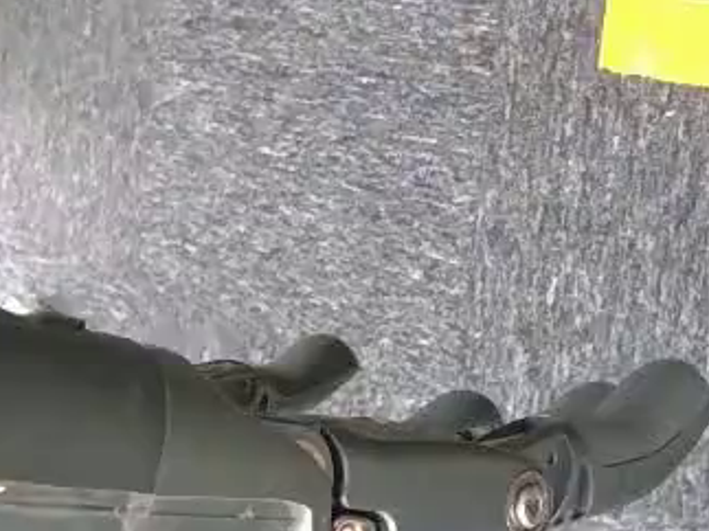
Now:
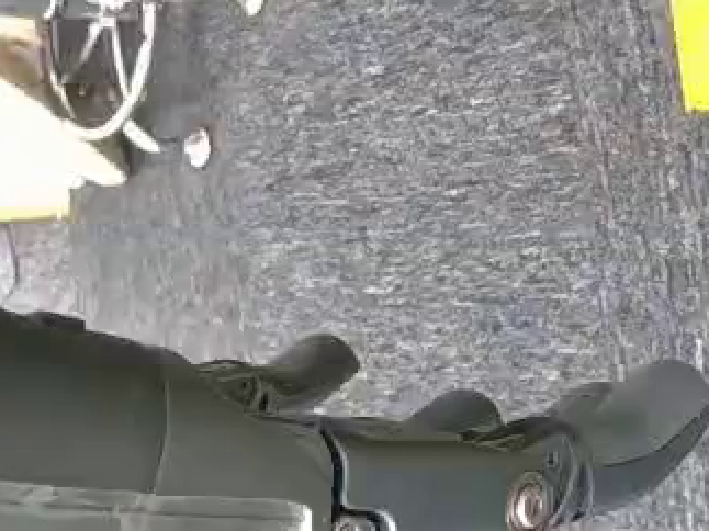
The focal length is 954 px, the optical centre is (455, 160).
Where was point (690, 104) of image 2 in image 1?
[603, 62]
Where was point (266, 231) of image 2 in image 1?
[176, 65]
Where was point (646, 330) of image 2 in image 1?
[511, 257]
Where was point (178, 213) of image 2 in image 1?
[91, 22]
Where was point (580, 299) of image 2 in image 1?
[458, 212]
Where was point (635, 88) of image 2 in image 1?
[558, 32]
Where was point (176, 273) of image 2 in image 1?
[78, 80]
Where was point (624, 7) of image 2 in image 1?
out of view
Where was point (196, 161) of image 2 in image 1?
out of view
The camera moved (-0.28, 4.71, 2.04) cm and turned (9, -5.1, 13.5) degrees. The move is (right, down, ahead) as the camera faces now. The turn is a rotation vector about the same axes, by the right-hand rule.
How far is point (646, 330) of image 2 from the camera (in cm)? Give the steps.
In image 1: (511, 257)
Lens distortion: small
With the camera's turn undone = (511, 257) rotated by (-9, 5.1, -13.5) degrees = (639, 386)
Parallax in y = 386 - 330 = 56 px
Pixels from centre = 386 - 160 = 226 px
Depth = (focal length * move down - pixels from centre * move ahead) / parallax = (954 * 4.71 - 226 * 2.04) / 56 = (4493.34 - 461.04) / 56 = 4032.3 / 56 = 72.0 cm
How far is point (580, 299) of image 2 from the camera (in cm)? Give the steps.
In image 1: (458, 212)
Lens distortion: small
With the camera's turn undone = (458, 212) rotated by (-9, 5.1, -13.5) degrees = (574, 352)
Parallax in y = 352 - 299 = 53 px
Pixels from centre = 352 - 160 = 192 px
Depth = (focal length * move down - pixels from centre * move ahead) / parallax = (954 * 4.71 - 192 * 2.04) / 53 = (4493.34 - 391.68) / 53 = 4101.66 / 53 = 77.4 cm
